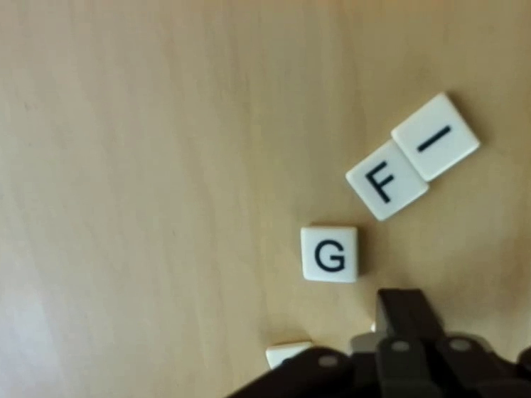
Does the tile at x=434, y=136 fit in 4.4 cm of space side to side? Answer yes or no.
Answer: yes
